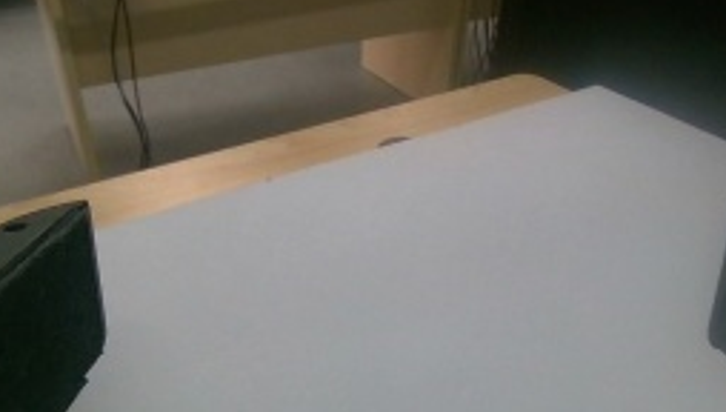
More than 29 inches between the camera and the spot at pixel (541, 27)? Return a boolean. true
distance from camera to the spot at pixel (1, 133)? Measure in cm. 204.0 centimetres
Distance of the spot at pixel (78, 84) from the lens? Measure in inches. 60.0 inches
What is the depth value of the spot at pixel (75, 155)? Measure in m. 1.915 metres
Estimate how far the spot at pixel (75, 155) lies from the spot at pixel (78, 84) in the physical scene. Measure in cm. 46.0 centimetres
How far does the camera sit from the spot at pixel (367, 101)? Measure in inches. 89.4 inches
